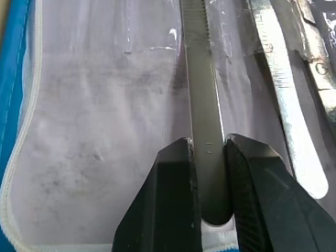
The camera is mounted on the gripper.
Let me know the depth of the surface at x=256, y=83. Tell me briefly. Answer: 127 mm.
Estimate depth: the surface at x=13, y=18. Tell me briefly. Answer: The depth is 133 mm.
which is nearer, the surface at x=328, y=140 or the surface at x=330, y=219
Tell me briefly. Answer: That's the surface at x=330, y=219.
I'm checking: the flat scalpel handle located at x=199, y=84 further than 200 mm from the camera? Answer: Nope.
